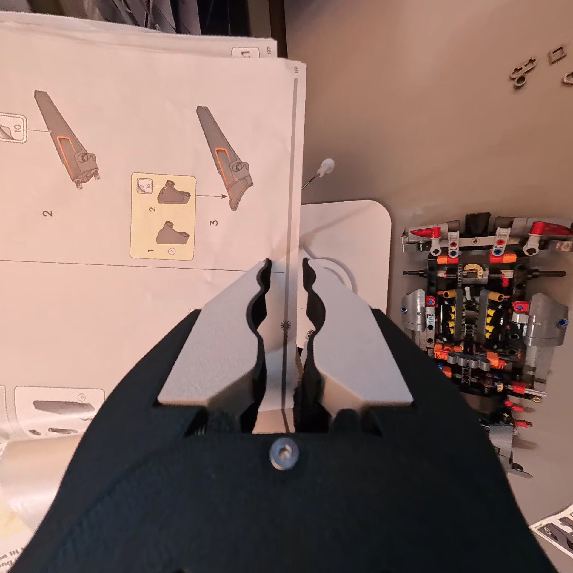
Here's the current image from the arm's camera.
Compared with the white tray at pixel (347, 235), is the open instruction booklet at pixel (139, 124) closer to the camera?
Yes
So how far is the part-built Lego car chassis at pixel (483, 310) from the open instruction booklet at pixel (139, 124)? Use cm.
30.6
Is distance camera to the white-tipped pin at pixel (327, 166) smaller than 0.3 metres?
Yes
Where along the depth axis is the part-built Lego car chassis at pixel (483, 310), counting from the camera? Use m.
0.221
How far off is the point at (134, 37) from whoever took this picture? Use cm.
14.5
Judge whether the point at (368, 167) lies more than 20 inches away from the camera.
No
